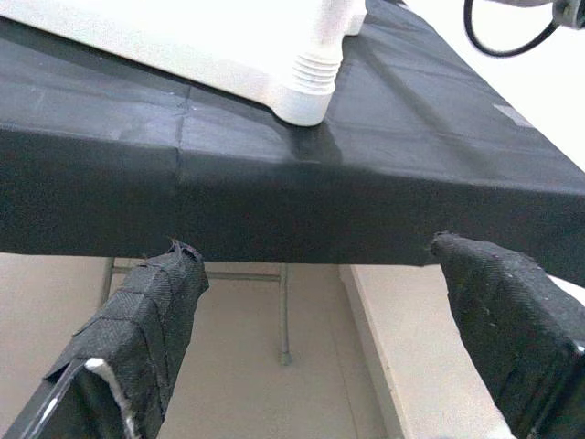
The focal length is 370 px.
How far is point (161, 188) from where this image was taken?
0.262 meters

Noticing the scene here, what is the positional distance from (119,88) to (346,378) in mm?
799

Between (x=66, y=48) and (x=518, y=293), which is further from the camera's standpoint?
(x=66, y=48)

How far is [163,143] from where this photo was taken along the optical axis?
0.259 metres

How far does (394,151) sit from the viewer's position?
0.329 m

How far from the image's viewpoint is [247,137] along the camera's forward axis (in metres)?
0.288

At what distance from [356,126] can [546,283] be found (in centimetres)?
28.9

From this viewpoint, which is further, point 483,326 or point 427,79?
point 427,79

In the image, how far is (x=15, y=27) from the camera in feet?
1.055

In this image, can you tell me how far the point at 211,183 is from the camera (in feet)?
0.879

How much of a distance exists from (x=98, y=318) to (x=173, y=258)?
0.024 meters

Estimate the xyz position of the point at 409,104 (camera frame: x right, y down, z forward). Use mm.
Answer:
(129, -127, 416)

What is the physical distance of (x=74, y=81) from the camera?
0.937 ft

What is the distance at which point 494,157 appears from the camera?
370 millimetres

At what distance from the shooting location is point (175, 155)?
0.258 m

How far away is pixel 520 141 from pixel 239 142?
0.323m

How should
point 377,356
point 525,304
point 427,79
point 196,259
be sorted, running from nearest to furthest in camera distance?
point 525,304 < point 196,259 < point 427,79 < point 377,356

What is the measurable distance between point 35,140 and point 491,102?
50.2cm

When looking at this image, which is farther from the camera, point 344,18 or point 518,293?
point 344,18

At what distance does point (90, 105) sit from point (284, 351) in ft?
2.409

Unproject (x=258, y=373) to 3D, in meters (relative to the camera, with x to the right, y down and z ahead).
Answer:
(-0.081, 0.350, 0.844)

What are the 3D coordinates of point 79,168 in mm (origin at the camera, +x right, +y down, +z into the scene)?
(-141, -33, 245)

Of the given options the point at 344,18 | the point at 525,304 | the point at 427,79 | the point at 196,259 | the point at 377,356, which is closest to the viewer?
the point at 525,304
